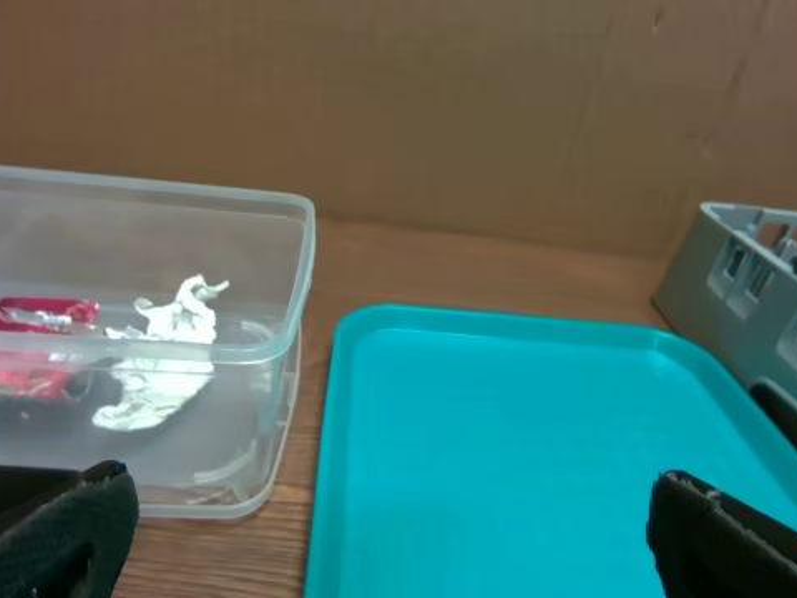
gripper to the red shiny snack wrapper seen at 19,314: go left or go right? Left
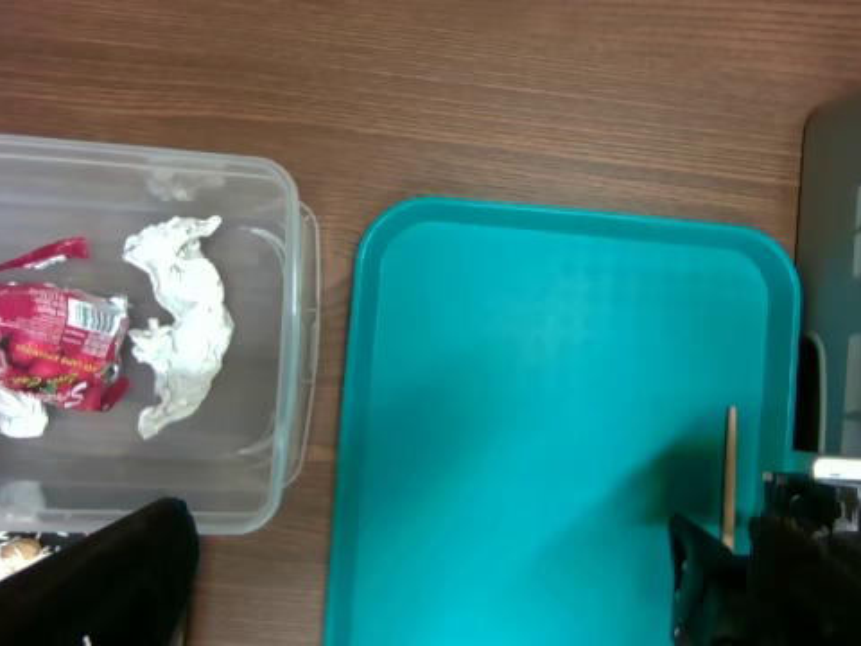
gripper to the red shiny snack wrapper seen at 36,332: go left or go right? Left
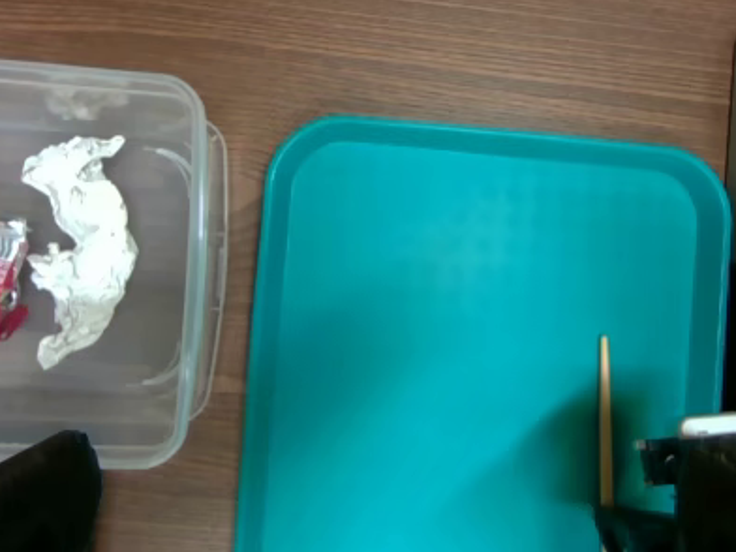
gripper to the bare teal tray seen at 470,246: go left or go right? Right
